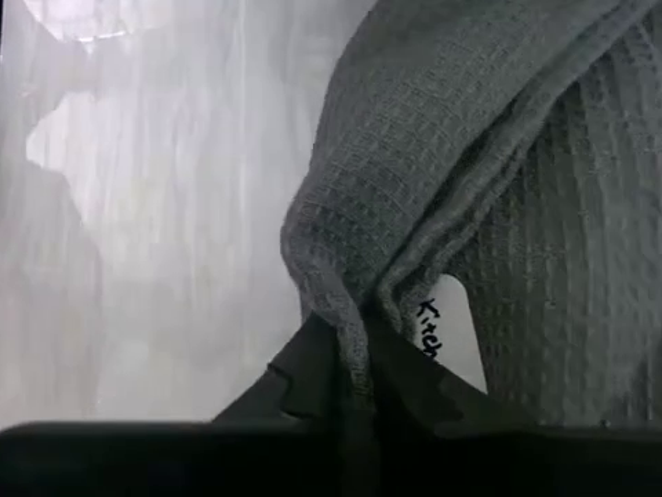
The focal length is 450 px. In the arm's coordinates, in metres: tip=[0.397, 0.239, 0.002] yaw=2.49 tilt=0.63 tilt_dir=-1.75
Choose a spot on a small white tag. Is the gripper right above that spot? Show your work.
Small white tag: pixel (447, 325)
Spot straight below the gripper: (346, 327)
Offset right in the picture: about 0.024 m
Offset up in the picture: about 0.000 m
Picture right, in the arm's axes = (cos(yaw), sin(yaw)) = (cos(2.49), sin(2.49)) = (-0.795, 0.606)
Picture up, in the arm's axes = (-sin(yaw), cos(yaw)) = (-0.606, -0.795)
Move = offset right * picture right + offset up * picture up = 0.024 * (-0.795, 0.606) + 0.000 * (-0.606, -0.795) = (-0.019, 0.015) m
Goal = tip + move = (0.397, 0.239) + (-0.019, 0.015) = (0.378, 0.254) m
Distance to move = sqrt((-0.019)^2 + 0.015^2) = 0.024 m
Lined up (within 0.02 m)? 0.024 >= 0.02, so no
